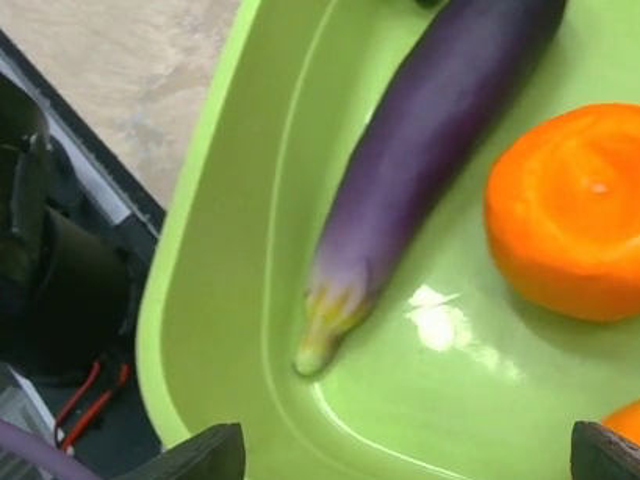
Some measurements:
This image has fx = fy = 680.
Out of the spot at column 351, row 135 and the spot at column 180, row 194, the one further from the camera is the spot at column 351, row 135.
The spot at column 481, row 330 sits 0.27 m from the camera.
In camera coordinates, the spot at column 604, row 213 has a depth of 0.22 m.
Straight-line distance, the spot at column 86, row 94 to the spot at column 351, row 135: 0.16 m.
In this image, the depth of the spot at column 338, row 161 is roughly 0.32 m.
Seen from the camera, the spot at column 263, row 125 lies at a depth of 0.28 m.
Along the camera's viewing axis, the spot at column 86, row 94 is 0.40 m out.
